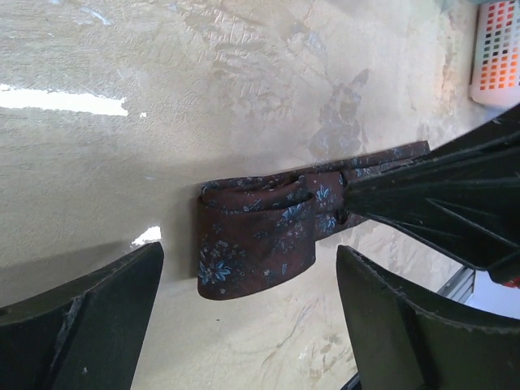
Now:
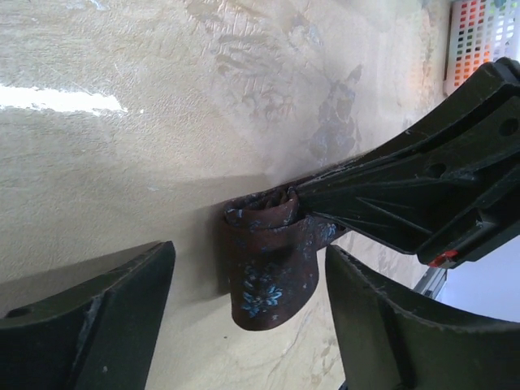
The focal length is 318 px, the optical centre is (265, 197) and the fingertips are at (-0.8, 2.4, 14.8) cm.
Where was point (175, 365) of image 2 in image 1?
[167, 338]
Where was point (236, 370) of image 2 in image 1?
[229, 353]
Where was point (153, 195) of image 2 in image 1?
[149, 183]
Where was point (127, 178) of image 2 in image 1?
[127, 167]
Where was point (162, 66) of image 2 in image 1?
[160, 71]
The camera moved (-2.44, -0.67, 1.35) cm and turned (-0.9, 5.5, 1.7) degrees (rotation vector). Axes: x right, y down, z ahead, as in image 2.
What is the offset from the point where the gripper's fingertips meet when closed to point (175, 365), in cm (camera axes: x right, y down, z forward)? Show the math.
Same point in image 1: (167, 338)
Lens distortion: small
Without the rotation = (167, 338) rotated by (0.9, -5.5, -1.7) degrees = (138, 340)
Shift in x = 138 − 175 = -37 px
Pixels from centre = 138 − 265 = -127 px
Depth = (focal length × move right − pixels from centre × move ahead) / shift = (318 × (-2.44) − (-127) × 1.35) / (-37) = (-775.92 − (-171.45)) / (-37) = -604.47 / (-37) = 16.3 cm
Right of the camera = (x − centre x) × depth / focal length = (175 − 265) × 16.3 / 318 = -4.6 cm
Down from the camera = (y − centre y) × depth / focal length = (365 − 197) × 16.3 / 318 = 8.6 cm
From the fingertips = (right, down, depth) − fingertips = (-4.6, 8.6, 16.3) − (-0.8, 2.4, 14.8) = (-3.8, 6.2, 1.5) cm
Between the fingers? no
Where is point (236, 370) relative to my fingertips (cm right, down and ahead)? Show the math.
Same point in image 1: (229, 353)
Lens distortion: small
Without the rotation = (229, 353) rotated by (0.9, -5.5, -1.7) degrees = (203, 351)
Shift in x = 203 − 236 = -33 px
Pixels from centre = 203 − 265 = -62 px
Depth = (focal length × move right − pixels from centre × move ahead) / shift = (318 × (-2.44) − (-62) × 1.35) / (-33) = (-775.92 − (-83.7)) / (-33) = -692.22 / (-33) = 21.0 cm
Right of the camera ≈ -1.9 cm
Down from the camera ≈ 11.6 cm
From the fingertips = (right, down, depth) − fingertips = (-1.9, 11.6, 21.0) − (-0.8, 2.4, 14.8) = (-1.1, 9.2, 6.2) cm
Between the fingers? no
